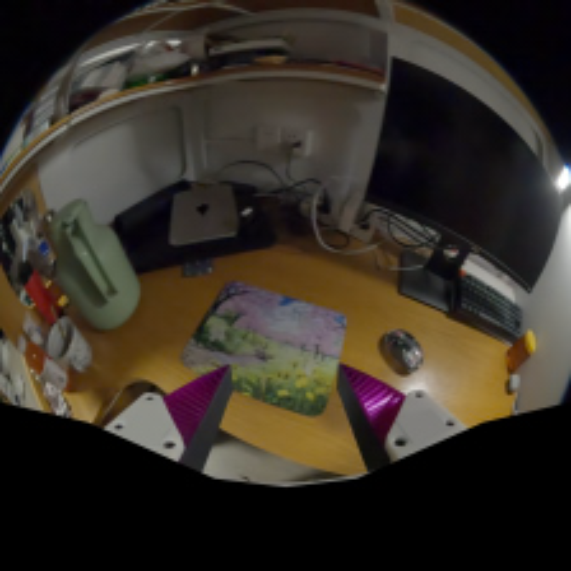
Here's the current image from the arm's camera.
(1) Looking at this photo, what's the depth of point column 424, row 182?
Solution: roughly 12.8 inches
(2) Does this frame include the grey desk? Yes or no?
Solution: no
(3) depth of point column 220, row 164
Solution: roughly 29.4 inches
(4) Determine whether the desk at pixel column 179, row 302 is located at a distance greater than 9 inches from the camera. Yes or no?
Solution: yes
